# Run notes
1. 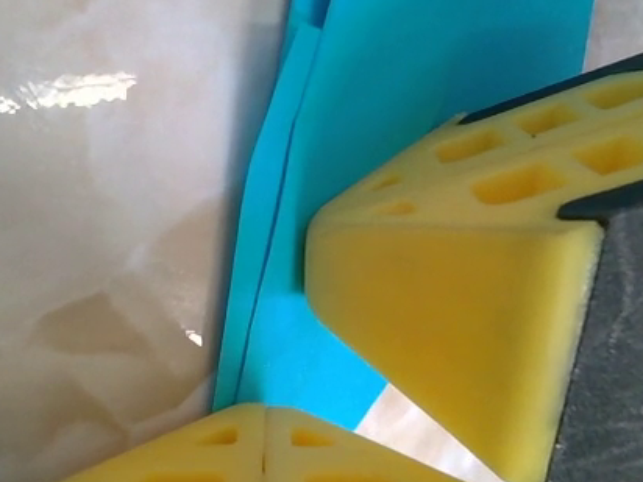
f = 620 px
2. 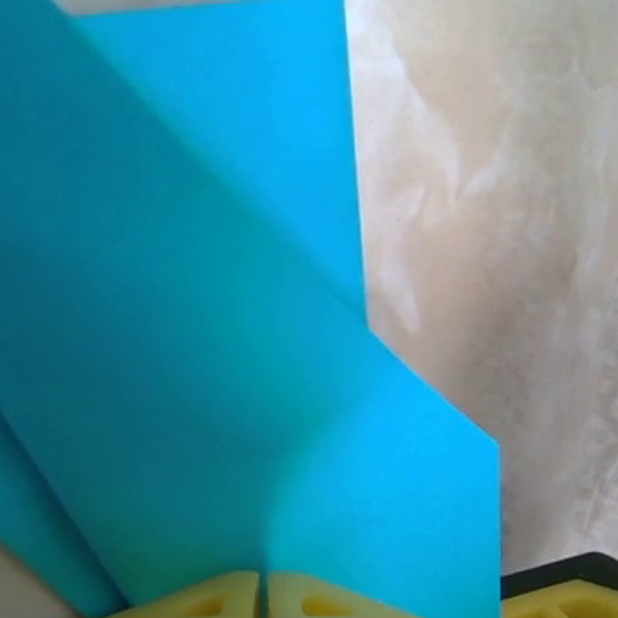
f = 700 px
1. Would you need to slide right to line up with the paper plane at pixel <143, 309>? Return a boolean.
false
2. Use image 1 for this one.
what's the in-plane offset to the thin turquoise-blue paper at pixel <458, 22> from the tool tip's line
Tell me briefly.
The offset is 3.4 cm to the right and 5.5 cm up.
